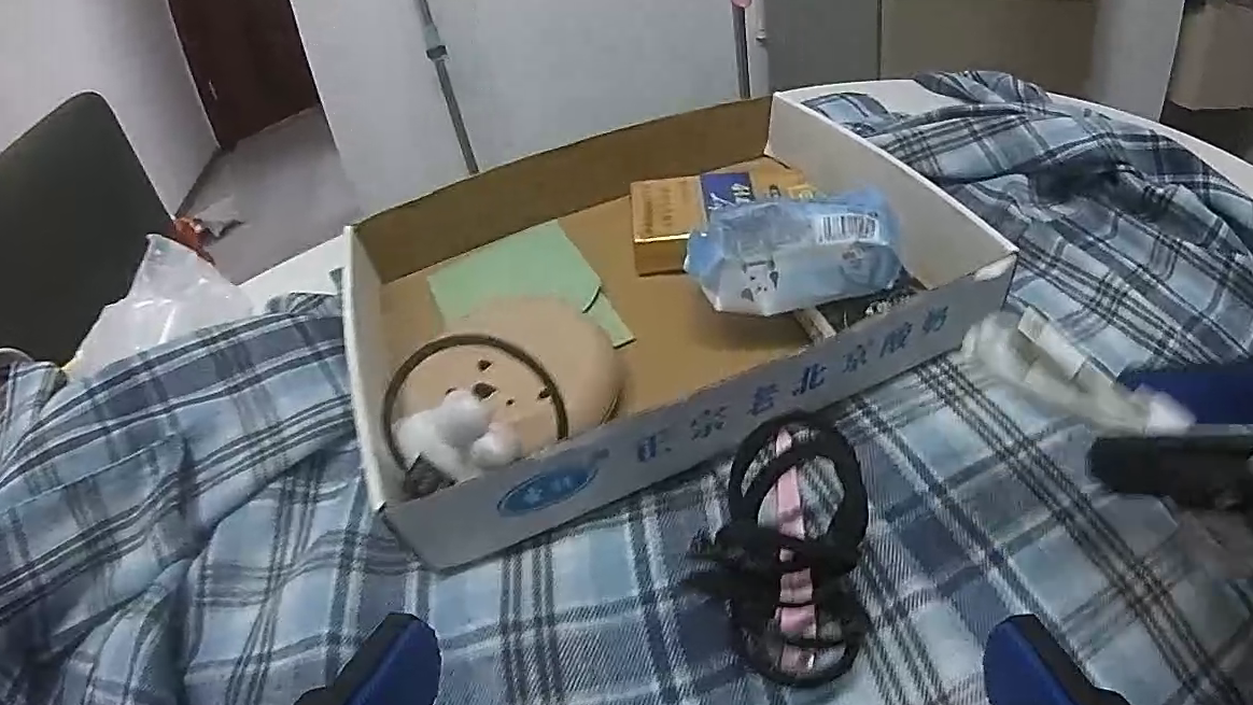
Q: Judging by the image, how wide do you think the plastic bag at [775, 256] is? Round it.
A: 0.04m
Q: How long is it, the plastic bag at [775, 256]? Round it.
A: 0.08m
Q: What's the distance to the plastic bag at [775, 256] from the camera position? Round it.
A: 0.24m
